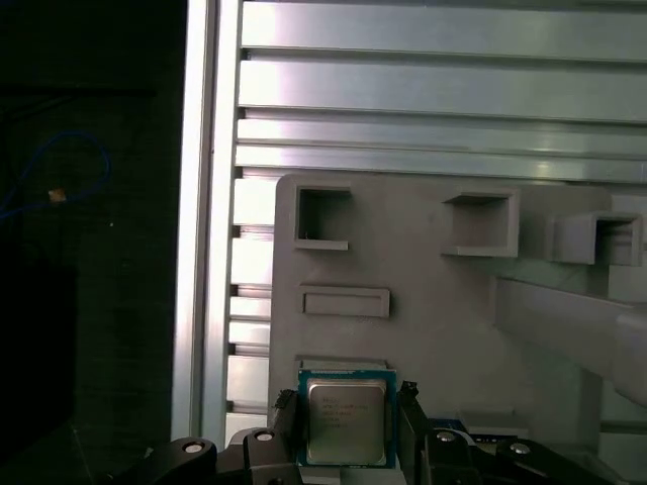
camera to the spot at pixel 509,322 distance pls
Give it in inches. It's roughly 9.3 inches from the lens.
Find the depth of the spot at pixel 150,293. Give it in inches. Depth: 45.1 inches.
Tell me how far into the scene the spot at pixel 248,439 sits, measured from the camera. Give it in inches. It's about 4.3 inches away.
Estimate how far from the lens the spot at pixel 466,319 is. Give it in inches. Its depth is about 10.3 inches.
